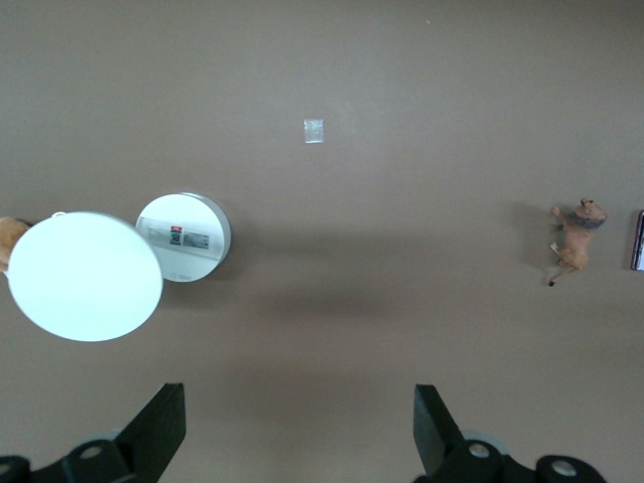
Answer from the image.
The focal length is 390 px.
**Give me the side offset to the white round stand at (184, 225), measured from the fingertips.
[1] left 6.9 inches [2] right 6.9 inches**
1

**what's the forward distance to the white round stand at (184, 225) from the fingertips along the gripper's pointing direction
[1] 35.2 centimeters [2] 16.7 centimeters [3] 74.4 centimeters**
1

